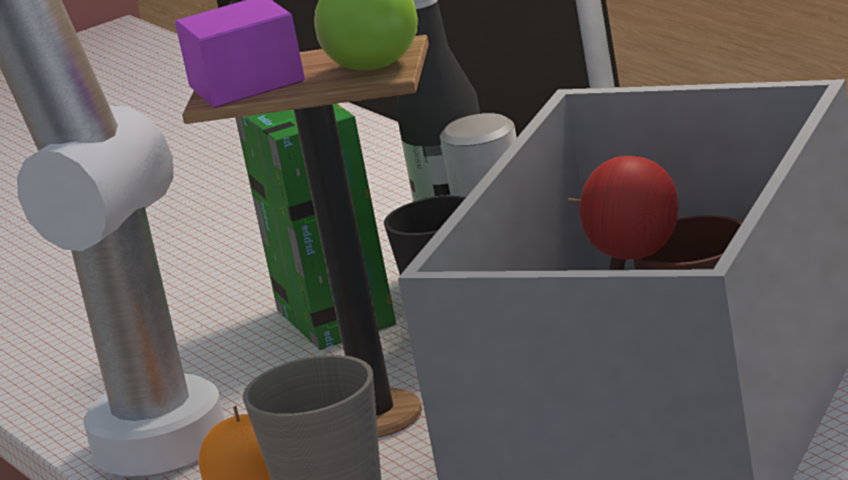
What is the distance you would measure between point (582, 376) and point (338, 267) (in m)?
0.245

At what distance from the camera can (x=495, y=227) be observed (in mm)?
1734

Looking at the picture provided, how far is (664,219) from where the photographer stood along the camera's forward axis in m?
1.739

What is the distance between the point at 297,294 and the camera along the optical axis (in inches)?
77.32

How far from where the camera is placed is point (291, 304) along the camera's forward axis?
198.9 centimetres

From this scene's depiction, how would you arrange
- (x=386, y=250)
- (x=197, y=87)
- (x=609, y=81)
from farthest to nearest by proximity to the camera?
1. (x=609, y=81)
2. (x=386, y=250)
3. (x=197, y=87)

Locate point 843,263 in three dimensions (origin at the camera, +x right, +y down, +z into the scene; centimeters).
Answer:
(27.2, 1.5, 177.6)

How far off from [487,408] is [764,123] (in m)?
0.315

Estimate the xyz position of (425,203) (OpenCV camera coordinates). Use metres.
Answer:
(0.001, -0.026, 1.923)

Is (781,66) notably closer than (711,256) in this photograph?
No

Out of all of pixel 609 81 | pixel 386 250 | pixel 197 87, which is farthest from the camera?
pixel 609 81

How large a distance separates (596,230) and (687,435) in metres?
0.200

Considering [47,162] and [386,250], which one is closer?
[47,162]

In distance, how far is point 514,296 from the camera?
159.0 centimetres

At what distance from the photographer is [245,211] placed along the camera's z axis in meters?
2.234

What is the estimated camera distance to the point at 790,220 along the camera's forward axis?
5.452 ft

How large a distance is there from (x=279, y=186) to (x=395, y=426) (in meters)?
0.212

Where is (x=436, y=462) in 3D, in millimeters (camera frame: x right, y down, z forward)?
(8, 135, 1660)

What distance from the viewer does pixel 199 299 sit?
2081 mm

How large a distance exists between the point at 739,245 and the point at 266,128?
0.461 metres

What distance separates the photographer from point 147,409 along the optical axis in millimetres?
1814

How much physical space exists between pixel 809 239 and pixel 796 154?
0.186ft
